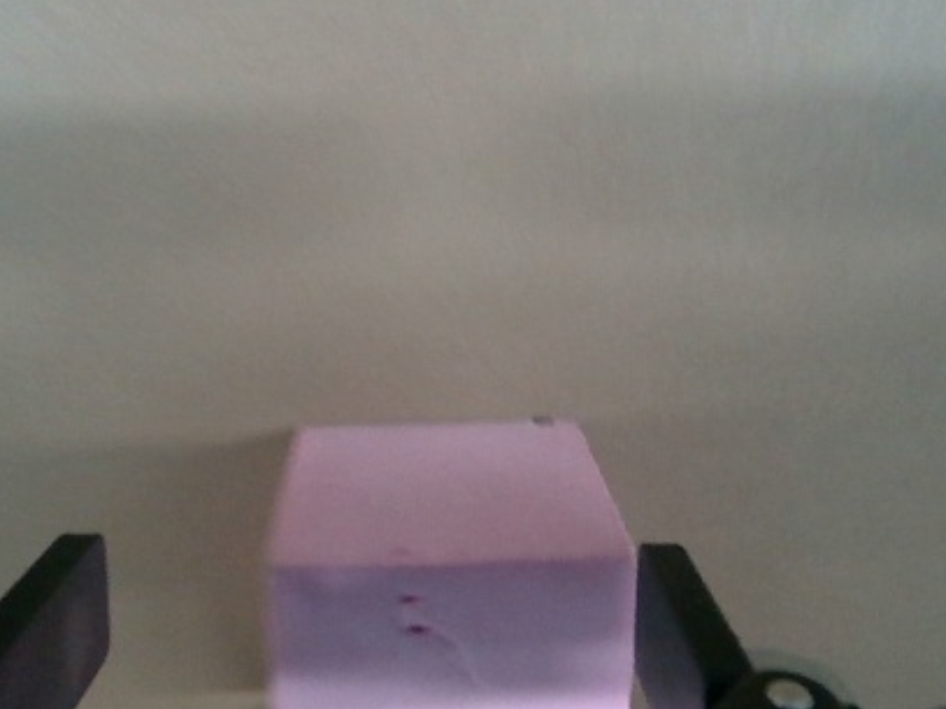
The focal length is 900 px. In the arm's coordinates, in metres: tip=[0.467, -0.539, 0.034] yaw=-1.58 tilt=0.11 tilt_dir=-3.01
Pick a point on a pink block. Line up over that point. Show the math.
Pink block: pixel (452, 598)
Where the gripper would land: (373, 590)
Offset right in the picture ~ 0.014 m
Offset up in the picture ~ 0.005 m
Picture right, in the arm's axes = (cos(yaw), sin(yaw)) = (cos(-1.58), sin(-1.58)) = (-0.009, -1.000)
Picture up, in the arm's axes = (-sin(yaw), cos(yaw)) = (1.000, -0.009)
Move = offset right * picture right + offset up * picture up = 0.014 * (-0.009, -1.000) + 0.005 * (1.000, -0.009) = (0.005, -0.014) m
Target = tip + move = (0.467, -0.539) + (0.005, -0.014) = (0.472, -0.553) m
Length of the move = sqrt(0.005**2 + (-0.014)**2) = 0.015 m
Lined up before moving (within 0.02 m)? 0.015 < 0.02, so yes
